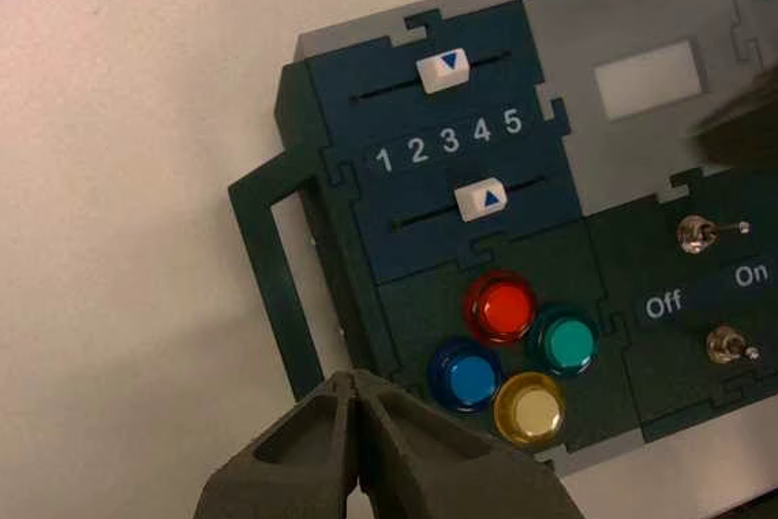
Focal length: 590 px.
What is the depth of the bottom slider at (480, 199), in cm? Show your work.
Actual size ≈ 2.0 cm
Edges: (457, 207), (505, 191)
Size in the image = √((505 − 457)² + (207 − 191)²) = 51 px
Depth = focal length × actual size / size in the image = 590 × 2.0 / 51 = 23.1 cm
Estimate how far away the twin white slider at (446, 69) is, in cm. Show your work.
Actual size ≈ 2.0 cm
Edges: (420, 78), (469, 63)
Size in the image = √((469 − 420)² + (78 − 63)²) = 51 px
Depth = focal length × actual size / size in the image = 590 × 2.0 / 51 = 23.1 cm
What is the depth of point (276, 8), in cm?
32.9
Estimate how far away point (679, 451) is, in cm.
36.8
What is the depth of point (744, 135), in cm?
17.8
